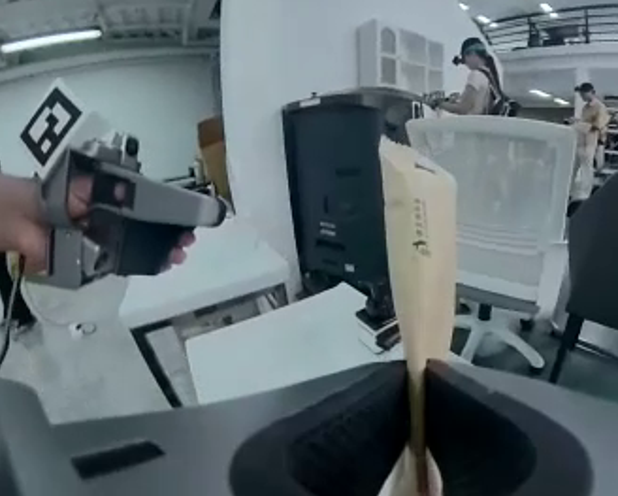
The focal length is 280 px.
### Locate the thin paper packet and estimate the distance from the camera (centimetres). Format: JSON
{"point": [415, 242], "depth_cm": 12}

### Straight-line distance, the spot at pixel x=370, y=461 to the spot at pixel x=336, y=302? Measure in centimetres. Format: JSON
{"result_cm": 61}

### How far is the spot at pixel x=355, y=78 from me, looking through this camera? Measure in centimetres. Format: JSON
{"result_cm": 230}

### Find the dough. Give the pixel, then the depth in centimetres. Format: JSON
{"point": null, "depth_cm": null}

